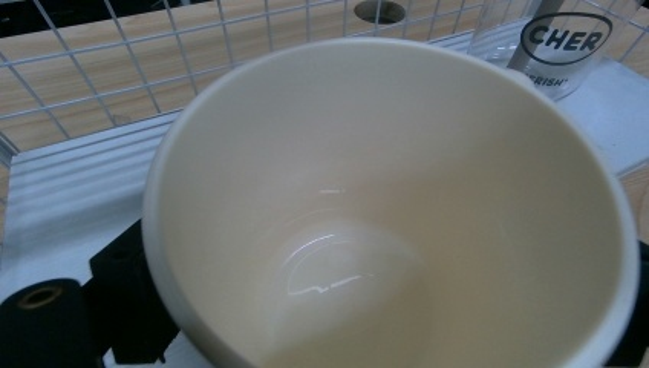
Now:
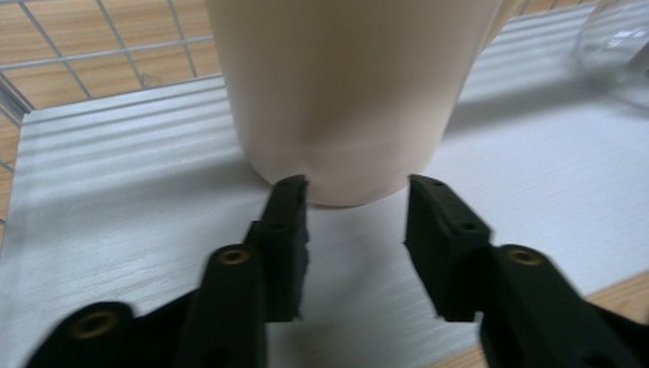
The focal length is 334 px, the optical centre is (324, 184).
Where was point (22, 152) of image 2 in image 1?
[12, 186]
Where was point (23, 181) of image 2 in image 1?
[15, 209]
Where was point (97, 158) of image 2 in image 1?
[78, 185]
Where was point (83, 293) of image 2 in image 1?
hidden
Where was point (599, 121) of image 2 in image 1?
hidden
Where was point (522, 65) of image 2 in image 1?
hidden
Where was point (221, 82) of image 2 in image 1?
[180, 115]
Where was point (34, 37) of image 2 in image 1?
[16, 94]
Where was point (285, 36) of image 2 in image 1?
moved
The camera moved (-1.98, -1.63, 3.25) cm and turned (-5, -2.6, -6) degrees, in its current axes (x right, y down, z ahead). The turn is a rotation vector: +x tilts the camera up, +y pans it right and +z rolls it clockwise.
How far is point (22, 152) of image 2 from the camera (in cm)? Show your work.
In image 1: (12, 186)
Lens distortion: small
Corrected for the turn = (12, 186) rotated by (5, 2.6, 6) degrees = (40, 126)
Shift in y = 126 − 152 = -26 px
Pixels from centre = 126 − 184 = -58 px
Depth = (focal length × move down − pixels from centre × move ahead) ÷ shift = (334 × (-1.63) − (-58) × 3.25) ÷ (-26) = (-544.42 − (-188.5)) ÷ (-26) = -355.92 ÷ (-26) = 13.7 cm
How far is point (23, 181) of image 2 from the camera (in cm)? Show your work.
In image 1: (15, 209)
Lens distortion: small
Corrected for the turn = (15, 209) rotated by (5, 2.6, 6) degrees = (42, 149)
Shift in y = 149 − 181 = -32 px
Pixels from centre = 149 − 184 = -35 px
Depth = (focal length × move down − pixels from centre × move ahead) ÷ shift = (334 × (-1.63) − (-35) × 3.25) ÷ (-32) = (-544.42 − (-113.75)) ÷ (-32) = -430.67 ÷ (-32) = 13.5 cm
